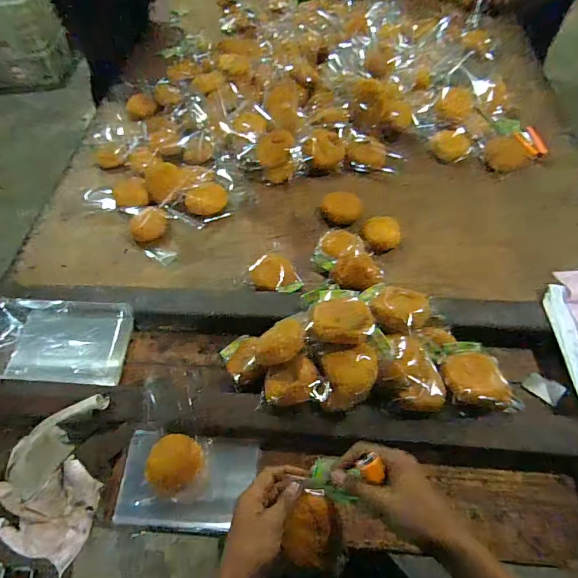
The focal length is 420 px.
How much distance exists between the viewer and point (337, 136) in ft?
3.11

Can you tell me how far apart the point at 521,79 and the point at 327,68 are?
50.0cm

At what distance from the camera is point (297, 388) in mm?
562

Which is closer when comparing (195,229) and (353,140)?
(195,229)

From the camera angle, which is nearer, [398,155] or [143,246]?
[143,246]

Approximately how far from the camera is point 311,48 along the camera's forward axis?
1.18 meters

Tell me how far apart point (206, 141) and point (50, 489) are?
729mm

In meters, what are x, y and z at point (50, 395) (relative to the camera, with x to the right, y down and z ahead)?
(-0.425, 0.191, 0.696)

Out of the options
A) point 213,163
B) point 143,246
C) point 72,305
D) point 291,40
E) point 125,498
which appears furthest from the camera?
point 291,40

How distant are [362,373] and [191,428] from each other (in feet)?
0.83

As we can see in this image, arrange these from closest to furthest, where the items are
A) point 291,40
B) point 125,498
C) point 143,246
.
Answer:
point 125,498
point 143,246
point 291,40

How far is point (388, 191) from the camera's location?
3.063 ft

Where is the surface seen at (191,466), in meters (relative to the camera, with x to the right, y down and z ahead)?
(-0.138, 0.250, 0.554)

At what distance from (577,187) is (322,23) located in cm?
76.9

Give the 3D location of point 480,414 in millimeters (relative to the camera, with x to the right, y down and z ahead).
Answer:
(262, 175, 578)

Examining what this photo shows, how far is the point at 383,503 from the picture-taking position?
389 millimetres

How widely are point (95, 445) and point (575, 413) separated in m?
0.67

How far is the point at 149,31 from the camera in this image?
4.878 feet

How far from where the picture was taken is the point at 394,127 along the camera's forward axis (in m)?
0.99

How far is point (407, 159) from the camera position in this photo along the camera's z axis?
96.6cm

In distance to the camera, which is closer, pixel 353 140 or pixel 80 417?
pixel 80 417

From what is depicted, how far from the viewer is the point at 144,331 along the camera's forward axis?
2.268 ft

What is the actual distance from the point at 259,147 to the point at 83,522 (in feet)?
2.62
